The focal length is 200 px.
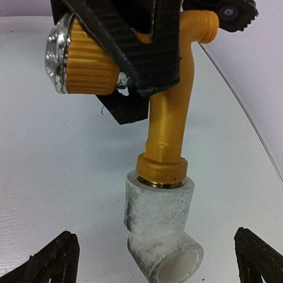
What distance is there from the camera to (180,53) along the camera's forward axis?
91 millimetres

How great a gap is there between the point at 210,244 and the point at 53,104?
346 millimetres

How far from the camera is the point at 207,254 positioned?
0.28 metres

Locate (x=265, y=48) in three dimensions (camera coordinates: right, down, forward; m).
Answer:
(0.379, -0.292, 0.500)

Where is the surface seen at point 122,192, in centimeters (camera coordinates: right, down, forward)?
(-2.8, 7.3, 28.5)

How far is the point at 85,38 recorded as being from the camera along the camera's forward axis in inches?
2.83

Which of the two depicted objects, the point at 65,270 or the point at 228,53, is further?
the point at 228,53

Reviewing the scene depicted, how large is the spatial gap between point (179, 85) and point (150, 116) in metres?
0.02

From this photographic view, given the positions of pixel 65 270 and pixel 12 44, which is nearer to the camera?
pixel 65 270

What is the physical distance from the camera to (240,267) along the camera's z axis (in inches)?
3.39

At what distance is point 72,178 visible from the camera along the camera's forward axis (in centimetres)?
26.7

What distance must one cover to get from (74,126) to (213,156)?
0.890 ft

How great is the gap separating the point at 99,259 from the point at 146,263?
167 mm

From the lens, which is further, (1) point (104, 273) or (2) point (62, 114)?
(2) point (62, 114)

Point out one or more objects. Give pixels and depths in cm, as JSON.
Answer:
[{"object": "brass-gold faucet", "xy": [168, 118], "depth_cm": 9.9}, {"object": "white elbow fitting", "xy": [160, 215], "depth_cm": 10.1}]

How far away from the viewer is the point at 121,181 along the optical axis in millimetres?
294

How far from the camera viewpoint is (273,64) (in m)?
0.49

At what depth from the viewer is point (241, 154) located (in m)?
0.44
